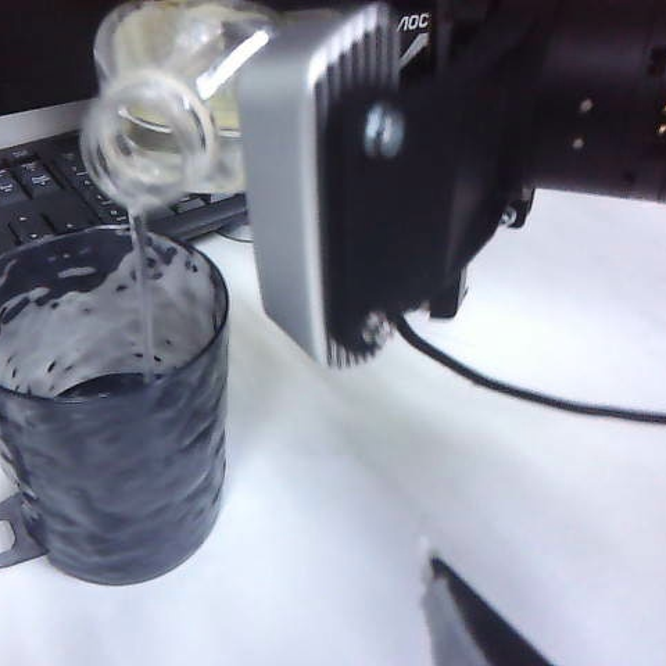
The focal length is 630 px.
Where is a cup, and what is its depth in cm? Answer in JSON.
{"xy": [113, 457], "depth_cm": 17.2}
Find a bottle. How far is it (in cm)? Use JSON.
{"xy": [178, 118], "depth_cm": 14.9}
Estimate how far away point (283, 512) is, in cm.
23.8
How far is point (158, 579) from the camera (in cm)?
21.8
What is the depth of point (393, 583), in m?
0.22
